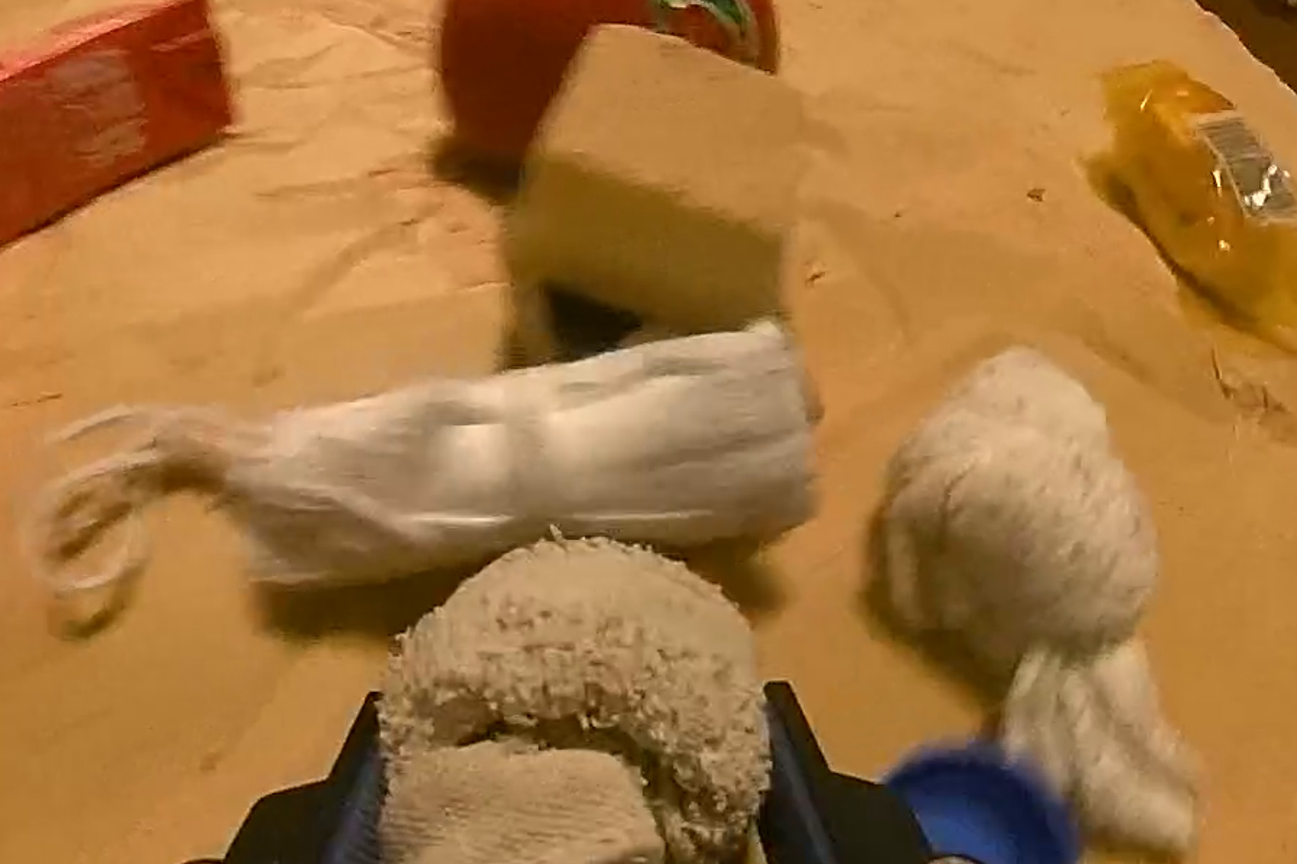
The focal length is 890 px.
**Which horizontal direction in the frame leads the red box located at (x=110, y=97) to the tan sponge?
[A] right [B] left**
[A]

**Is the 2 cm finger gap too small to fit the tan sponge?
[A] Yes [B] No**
[A]

